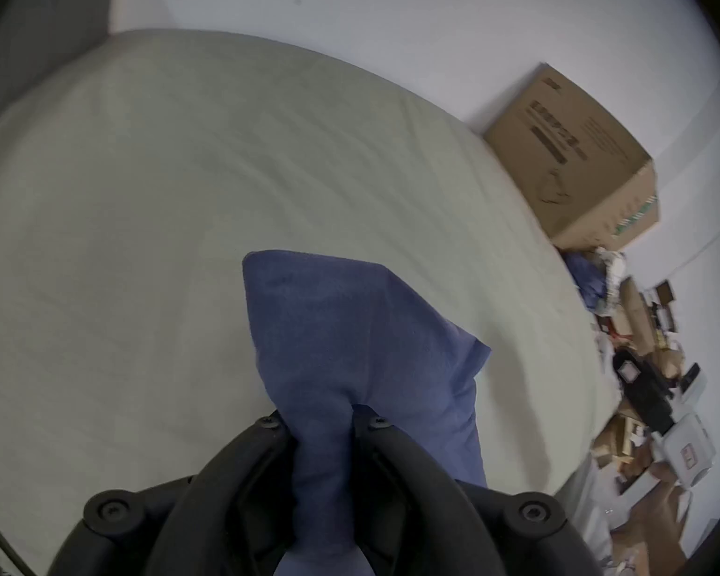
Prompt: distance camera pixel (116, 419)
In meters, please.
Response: 0.114 m

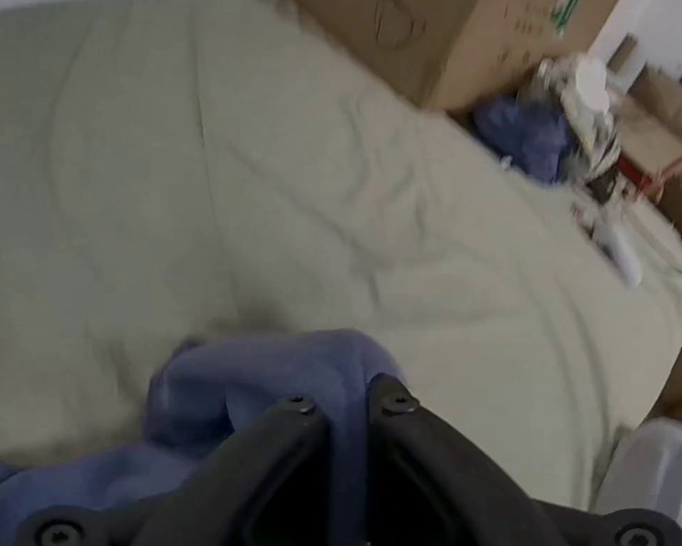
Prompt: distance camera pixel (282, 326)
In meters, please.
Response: 0.332 m

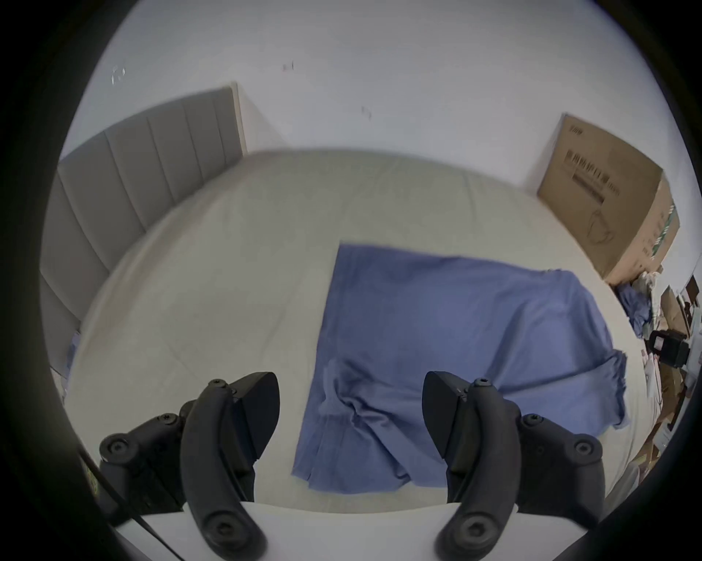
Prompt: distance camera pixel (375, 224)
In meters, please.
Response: 0.388 m

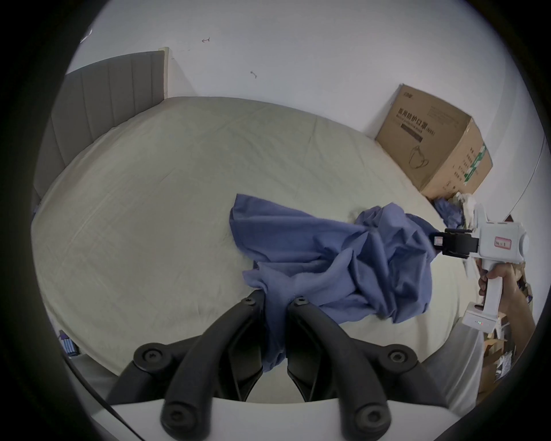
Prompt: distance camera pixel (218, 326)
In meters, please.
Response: 0.063 m

